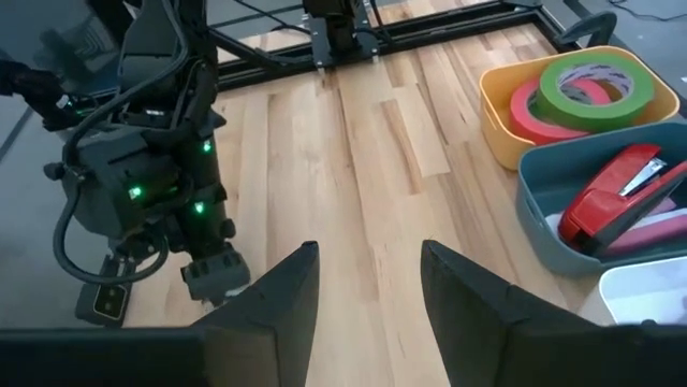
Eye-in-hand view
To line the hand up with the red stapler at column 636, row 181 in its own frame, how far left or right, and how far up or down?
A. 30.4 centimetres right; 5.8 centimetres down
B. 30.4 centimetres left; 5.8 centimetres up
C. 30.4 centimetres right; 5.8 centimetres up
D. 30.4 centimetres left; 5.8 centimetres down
A
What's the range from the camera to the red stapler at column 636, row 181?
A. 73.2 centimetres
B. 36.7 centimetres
B
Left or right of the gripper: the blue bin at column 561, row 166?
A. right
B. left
A
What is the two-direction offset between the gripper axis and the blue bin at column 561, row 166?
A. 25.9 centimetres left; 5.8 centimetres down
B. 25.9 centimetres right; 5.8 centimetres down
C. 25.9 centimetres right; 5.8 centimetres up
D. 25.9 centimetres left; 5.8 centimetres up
B
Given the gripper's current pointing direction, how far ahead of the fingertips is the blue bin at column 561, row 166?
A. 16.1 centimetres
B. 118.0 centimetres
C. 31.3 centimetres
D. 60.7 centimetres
C
